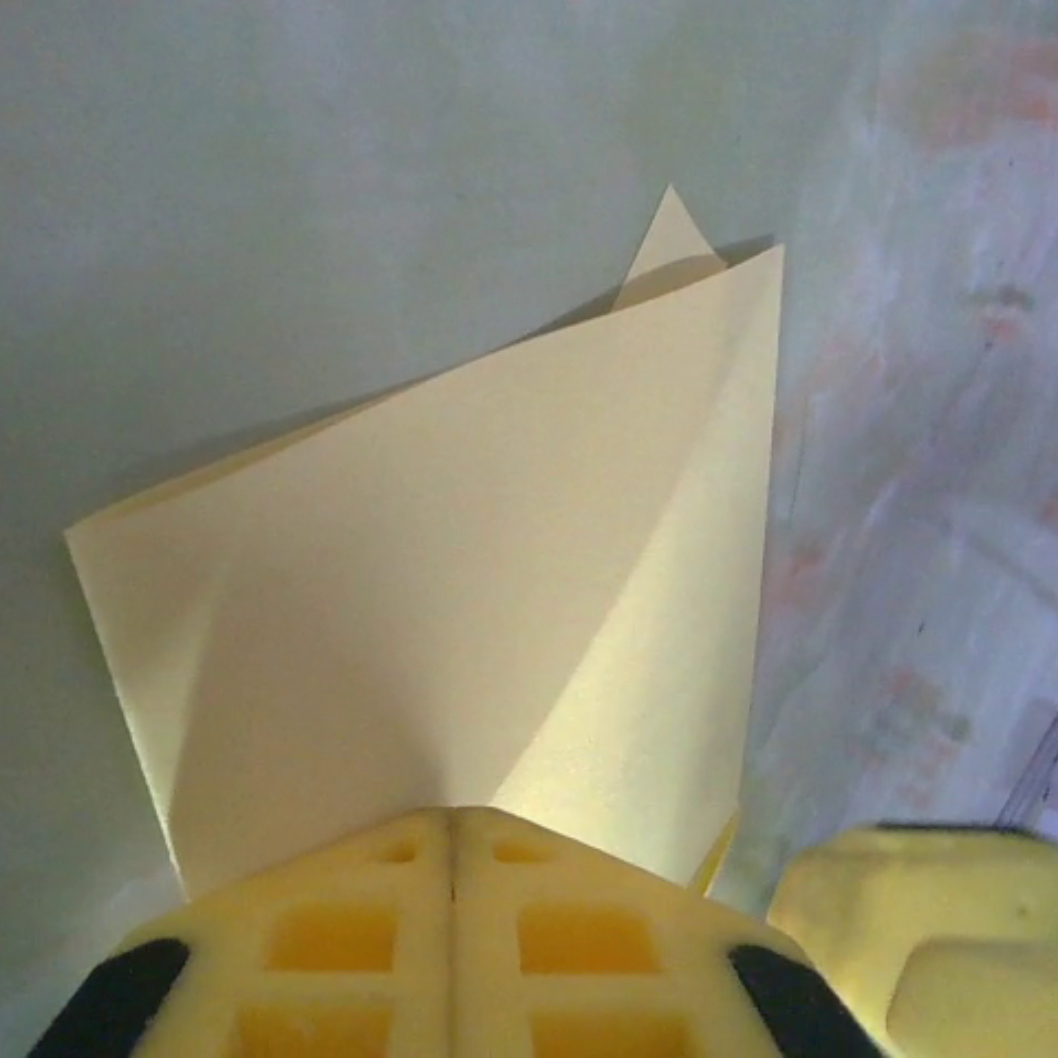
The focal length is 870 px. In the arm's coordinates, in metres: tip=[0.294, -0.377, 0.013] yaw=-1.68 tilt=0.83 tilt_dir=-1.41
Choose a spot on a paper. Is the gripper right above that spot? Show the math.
Paper: at (474, 589)
Where the gripper would land: (453, 799)
Gap right in the picture ≈ 0.002 m
Gap up in the picture ≈ 0.024 m
Picture right, in the arm's axes = (cos(yaw), sin(yaw)) = (cos(-1.68), sin(-1.68)) = (-0.109, -0.994)
Picture up, in the arm's axes = (-sin(yaw), cos(yaw)) = (0.994, -0.109)
Move = gap right × picture right + gap up × picture up = 0.002 × (-0.109, -0.994) + 0.024 × (0.994, -0.109) = (0.024, -0.005) m
Goal = tip + move = (0.294, -0.377) + (0.024, -0.005) = (0.318, -0.382) m
Distance to move = √(0.024² + (-0.005)²) = 0.025 m
Lined up (within 0.02 m)? 0.025 ≥ 0.02, so no
